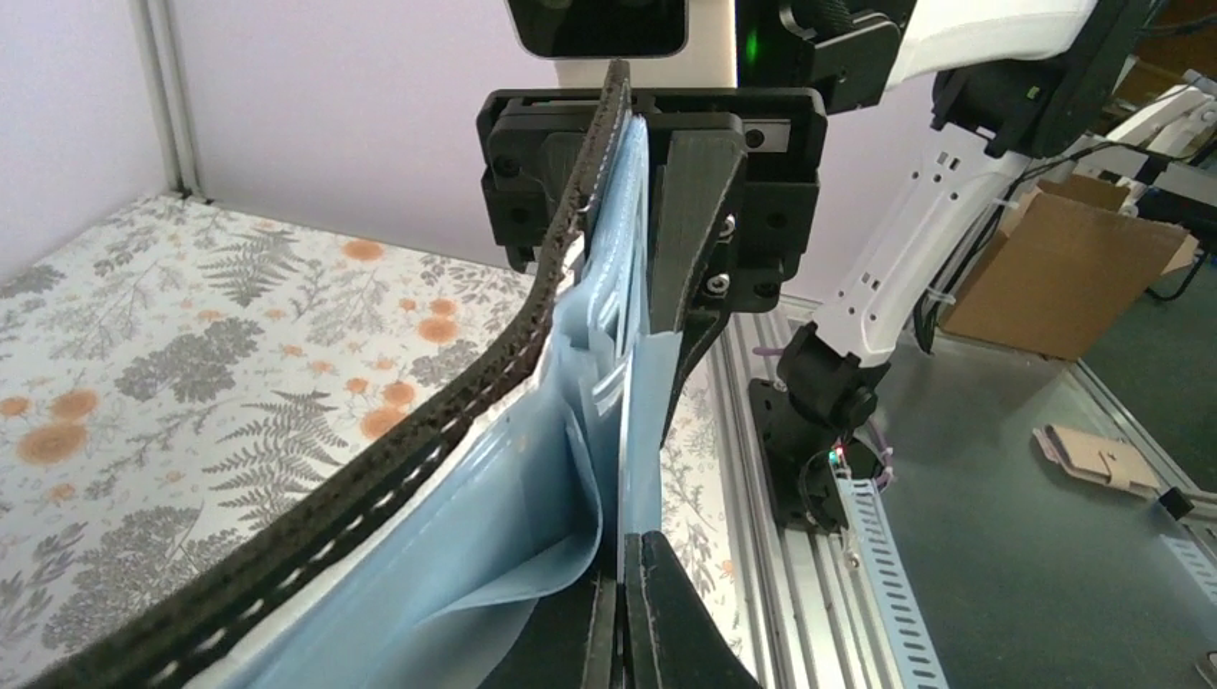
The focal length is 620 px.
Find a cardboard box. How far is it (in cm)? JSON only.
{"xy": [1075, 257], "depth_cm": 83.0}
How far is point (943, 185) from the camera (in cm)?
45.4
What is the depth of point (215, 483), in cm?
47.3
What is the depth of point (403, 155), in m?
0.79
